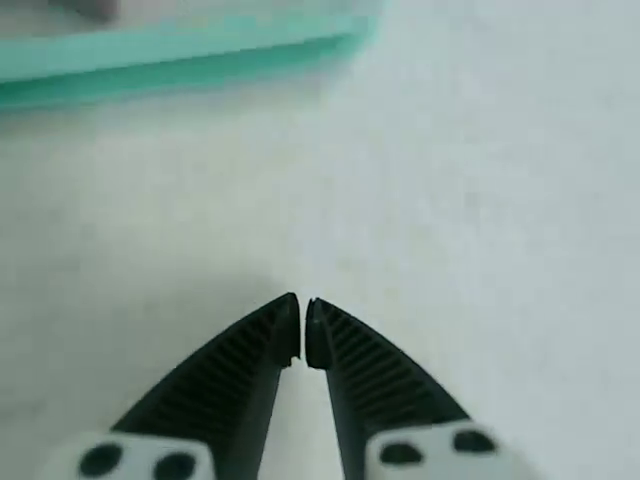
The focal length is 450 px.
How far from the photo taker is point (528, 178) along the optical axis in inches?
7.16

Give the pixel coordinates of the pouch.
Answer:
(181,51)

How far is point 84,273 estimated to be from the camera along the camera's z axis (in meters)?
0.15

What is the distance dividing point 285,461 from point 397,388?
0.08 metres

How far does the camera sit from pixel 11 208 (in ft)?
0.48

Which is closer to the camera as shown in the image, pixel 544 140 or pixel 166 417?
pixel 166 417

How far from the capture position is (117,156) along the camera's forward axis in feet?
0.51

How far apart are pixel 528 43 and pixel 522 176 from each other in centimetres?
5.6

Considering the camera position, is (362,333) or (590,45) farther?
(590,45)

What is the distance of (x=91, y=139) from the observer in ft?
0.50

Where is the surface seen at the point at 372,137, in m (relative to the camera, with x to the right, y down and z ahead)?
(0.016, -0.039, 0.169)

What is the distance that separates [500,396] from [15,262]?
173mm

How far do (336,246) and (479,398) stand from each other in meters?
0.08

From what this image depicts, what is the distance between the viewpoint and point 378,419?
0.09 metres

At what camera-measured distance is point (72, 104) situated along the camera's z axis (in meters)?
0.15

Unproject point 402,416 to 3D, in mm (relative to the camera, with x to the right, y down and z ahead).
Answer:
(14, 34, 86)

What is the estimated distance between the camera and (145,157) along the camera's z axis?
0.508ft
